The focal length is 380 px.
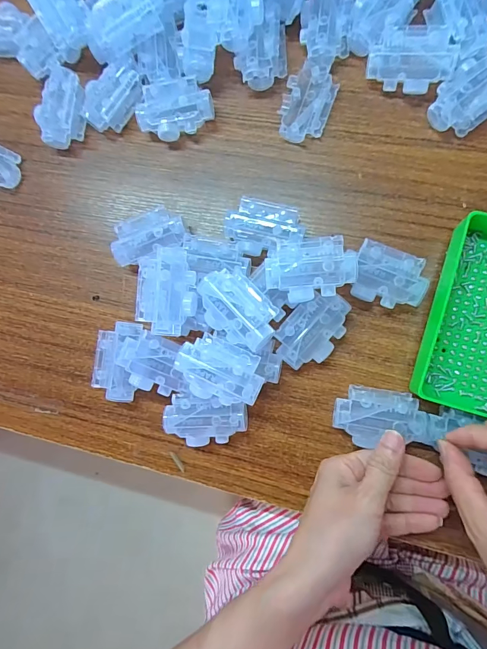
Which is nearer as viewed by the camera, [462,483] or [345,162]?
[462,483]

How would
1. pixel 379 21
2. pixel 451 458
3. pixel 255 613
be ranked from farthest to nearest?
pixel 379 21
pixel 451 458
pixel 255 613

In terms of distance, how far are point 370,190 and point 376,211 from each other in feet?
0.065

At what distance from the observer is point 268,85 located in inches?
13.58

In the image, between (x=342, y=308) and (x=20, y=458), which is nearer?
(x=342, y=308)

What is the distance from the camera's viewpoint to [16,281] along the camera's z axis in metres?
0.374

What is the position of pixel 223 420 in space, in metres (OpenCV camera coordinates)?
(-0.017, 0.080, 0.313)

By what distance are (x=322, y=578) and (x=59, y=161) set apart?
16.64 inches

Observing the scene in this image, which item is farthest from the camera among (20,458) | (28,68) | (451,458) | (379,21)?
(20,458)

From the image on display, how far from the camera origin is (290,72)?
0.345m

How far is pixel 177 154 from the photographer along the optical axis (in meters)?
0.361

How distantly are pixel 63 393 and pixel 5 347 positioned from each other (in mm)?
76

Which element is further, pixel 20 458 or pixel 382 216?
pixel 20 458

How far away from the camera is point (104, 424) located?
35.4 cm

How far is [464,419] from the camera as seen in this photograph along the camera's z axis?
286 mm

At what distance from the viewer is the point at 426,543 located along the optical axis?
30.8cm

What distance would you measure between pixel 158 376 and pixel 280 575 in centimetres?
16.9

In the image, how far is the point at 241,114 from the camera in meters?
0.357

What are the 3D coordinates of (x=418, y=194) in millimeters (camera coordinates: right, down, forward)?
(152, -113, 328)

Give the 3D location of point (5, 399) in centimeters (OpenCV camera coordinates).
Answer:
(-23.3, 7.4, 36.8)

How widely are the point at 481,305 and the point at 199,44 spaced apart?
324mm

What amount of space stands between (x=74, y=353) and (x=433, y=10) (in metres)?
0.440

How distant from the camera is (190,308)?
0.984 feet
